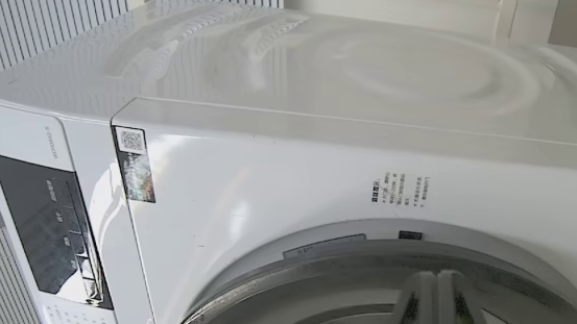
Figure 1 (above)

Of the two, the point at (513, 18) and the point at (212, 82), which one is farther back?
The point at (513, 18).

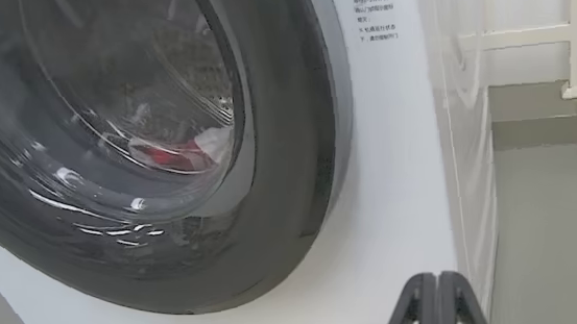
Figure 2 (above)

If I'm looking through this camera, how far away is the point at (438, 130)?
About 41.5cm.

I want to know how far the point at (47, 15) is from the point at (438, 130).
About 41.5cm.

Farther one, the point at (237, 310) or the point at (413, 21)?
The point at (237, 310).

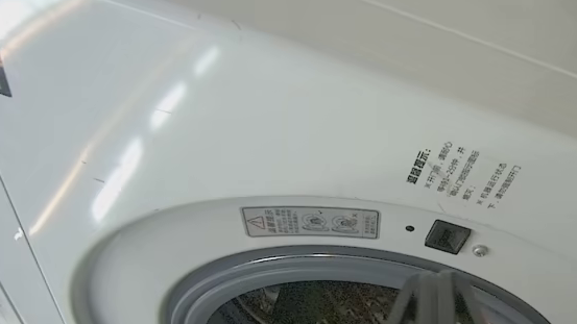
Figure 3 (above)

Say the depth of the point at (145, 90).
About 23.5cm.

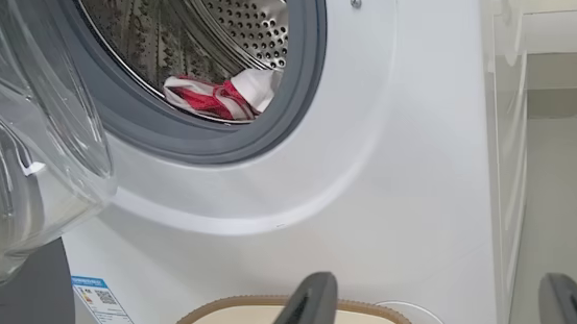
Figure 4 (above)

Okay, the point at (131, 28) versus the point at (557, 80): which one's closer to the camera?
The point at (131, 28).

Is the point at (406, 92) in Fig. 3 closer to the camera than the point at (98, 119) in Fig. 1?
Yes.

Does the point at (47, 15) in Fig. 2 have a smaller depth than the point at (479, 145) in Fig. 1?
No.

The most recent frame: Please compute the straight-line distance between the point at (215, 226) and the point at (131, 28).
About 25.6cm.

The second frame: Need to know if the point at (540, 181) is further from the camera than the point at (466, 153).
Yes.

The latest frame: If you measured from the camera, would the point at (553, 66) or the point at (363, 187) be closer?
The point at (363, 187).

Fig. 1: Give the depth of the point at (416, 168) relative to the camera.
About 41.7cm.

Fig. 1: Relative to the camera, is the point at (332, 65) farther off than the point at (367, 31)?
No.

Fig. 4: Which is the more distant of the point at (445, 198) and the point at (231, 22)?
The point at (231, 22).

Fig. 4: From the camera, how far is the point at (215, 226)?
About 61.8cm.

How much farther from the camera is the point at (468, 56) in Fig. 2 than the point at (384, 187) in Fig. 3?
35.6cm.

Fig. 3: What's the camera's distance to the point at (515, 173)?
About 20.9cm.

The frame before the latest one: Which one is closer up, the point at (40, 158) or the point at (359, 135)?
The point at (359, 135).

